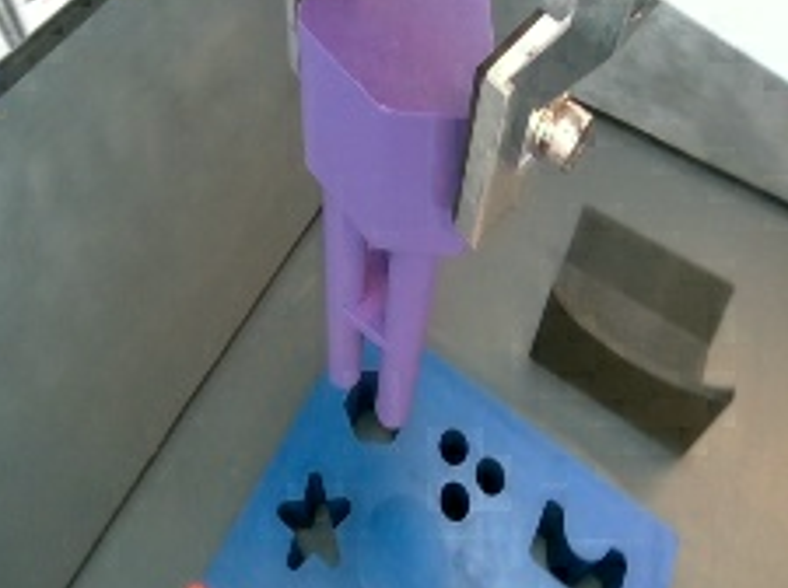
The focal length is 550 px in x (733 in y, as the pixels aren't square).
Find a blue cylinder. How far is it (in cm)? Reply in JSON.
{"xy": [404, 561], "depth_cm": 23.2}
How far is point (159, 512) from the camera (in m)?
0.392
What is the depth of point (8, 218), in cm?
35.6
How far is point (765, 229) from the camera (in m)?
0.485
